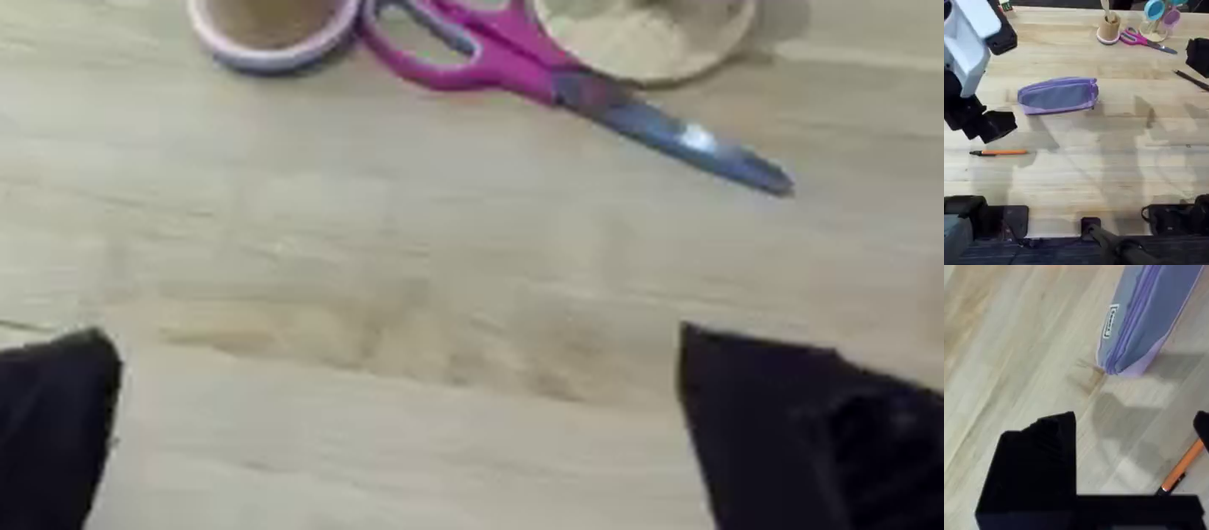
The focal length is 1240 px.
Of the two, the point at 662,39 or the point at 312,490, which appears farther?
the point at 662,39

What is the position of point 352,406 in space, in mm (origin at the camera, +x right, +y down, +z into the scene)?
(-46, 55, 478)

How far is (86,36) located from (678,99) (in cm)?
27.5

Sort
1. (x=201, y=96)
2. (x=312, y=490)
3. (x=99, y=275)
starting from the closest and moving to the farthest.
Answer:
(x=312, y=490) → (x=99, y=275) → (x=201, y=96)

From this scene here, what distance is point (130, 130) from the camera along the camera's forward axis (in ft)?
1.788

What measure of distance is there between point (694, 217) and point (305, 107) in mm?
177

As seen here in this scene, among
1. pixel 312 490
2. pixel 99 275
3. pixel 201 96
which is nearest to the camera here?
pixel 312 490

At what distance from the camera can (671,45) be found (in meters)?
0.557

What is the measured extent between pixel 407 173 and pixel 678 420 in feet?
0.510

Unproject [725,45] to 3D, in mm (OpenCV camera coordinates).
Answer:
(111, -97, 557)

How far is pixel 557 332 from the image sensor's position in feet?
1.623

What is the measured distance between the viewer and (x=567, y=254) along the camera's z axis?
51.3 cm

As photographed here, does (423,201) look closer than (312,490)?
No

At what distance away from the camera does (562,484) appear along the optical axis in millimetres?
463

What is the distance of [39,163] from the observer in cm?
53.7

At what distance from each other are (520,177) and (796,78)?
0.133m

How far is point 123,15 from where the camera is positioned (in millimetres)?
580

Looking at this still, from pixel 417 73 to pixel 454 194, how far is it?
6.4 cm

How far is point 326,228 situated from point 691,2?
0.198 meters

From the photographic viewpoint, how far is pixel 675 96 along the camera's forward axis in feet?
1.812

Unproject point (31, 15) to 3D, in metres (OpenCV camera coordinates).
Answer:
(-0.211, -0.120, 0.580)

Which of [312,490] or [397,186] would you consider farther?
[397,186]

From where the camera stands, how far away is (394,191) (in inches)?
20.82
